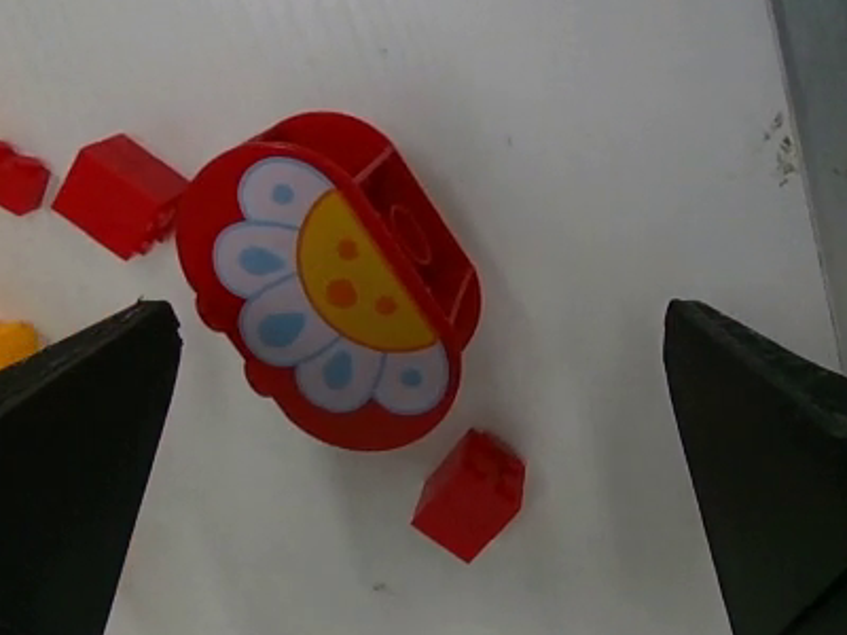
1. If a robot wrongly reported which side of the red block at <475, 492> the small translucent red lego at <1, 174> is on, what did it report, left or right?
Right
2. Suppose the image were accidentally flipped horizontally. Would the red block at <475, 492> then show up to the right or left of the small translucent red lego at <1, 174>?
Left
